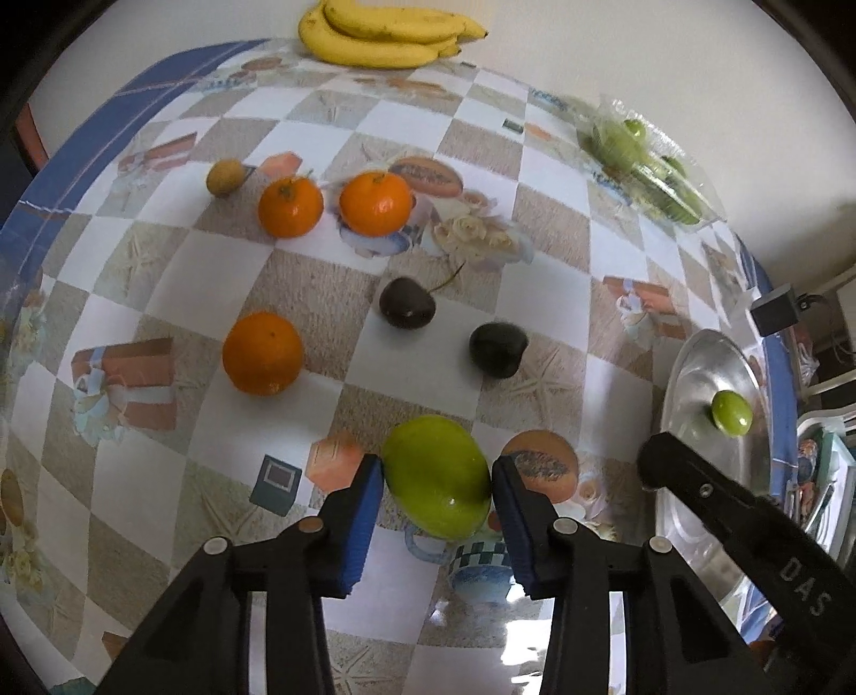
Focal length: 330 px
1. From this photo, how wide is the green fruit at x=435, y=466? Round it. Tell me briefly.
About 3cm.
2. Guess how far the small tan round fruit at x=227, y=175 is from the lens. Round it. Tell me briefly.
I'd estimate 15cm.
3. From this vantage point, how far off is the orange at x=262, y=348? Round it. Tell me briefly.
Approximately 12cm.
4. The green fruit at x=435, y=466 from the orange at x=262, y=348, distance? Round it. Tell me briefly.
8cm
